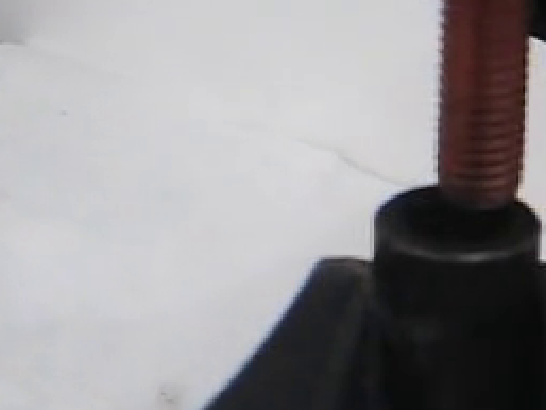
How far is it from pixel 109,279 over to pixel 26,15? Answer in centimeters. 32.4 centimeters
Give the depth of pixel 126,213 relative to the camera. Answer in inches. 27.3 inches
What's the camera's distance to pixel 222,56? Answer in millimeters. 816 millimeters
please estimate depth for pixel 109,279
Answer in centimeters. 62.7 centimeters
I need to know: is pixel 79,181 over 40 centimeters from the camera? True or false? True
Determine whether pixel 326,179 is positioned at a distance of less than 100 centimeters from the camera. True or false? True
